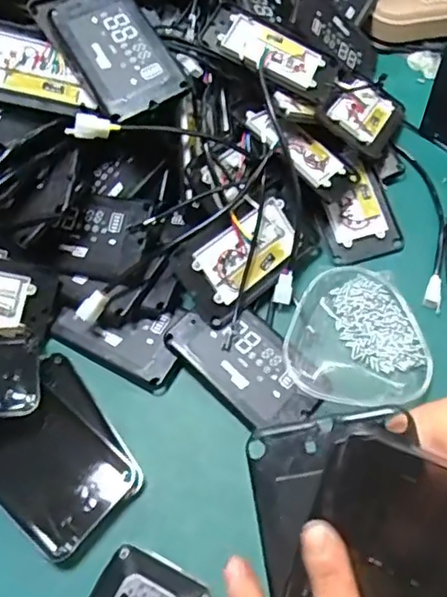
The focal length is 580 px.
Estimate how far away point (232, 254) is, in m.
0.586
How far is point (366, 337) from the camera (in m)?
0.554
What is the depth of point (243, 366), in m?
0.552
